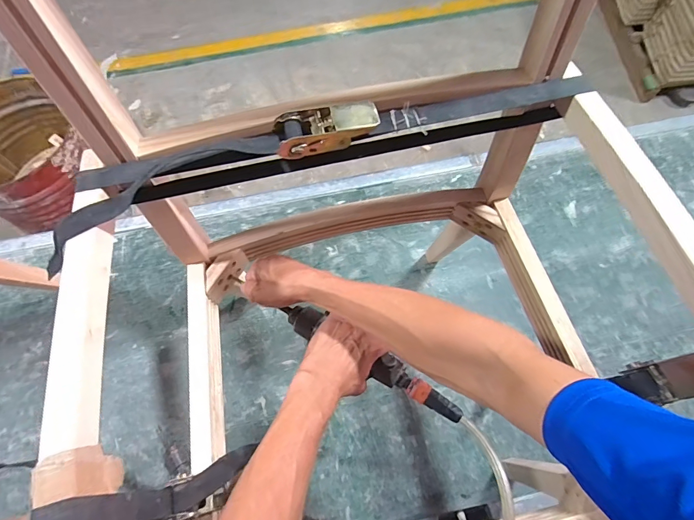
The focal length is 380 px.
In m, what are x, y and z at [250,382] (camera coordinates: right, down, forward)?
(-0.223, 0.283, 0.872)

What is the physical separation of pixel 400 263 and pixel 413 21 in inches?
67.20

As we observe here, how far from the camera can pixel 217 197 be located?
1812 millimetres

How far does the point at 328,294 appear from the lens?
0.45m

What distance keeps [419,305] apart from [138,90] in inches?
84.60

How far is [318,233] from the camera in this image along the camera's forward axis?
57.2 cm

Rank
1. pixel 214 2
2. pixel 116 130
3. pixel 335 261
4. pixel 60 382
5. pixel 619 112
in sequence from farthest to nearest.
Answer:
pixel 214 2 > pixel 619 112 > pixel 335 261 > pixel 116 130 > pixel 60 382

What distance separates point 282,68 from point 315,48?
19.8 centimetres

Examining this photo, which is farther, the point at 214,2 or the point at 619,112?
the point at 214,2

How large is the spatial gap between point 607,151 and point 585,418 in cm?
26.6

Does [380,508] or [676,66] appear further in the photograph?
[676,66]

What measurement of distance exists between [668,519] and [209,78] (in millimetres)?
2299

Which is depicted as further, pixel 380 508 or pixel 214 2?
pixel 214 2

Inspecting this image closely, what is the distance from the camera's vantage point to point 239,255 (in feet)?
1.83

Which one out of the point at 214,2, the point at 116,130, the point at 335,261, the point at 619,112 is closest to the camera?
the point at 116,130

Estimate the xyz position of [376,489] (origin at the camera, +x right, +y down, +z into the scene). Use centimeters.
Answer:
(6.2, 48.1, 79.0)

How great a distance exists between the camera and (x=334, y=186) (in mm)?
1049

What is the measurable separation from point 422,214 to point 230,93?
5.905 feet

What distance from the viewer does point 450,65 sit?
194.0 cm

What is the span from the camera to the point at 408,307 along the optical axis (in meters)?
0.40

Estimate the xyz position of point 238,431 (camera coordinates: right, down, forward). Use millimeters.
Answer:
(-236, 375, 823)

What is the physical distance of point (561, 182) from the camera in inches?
40.20

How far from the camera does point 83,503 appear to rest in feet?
0.92
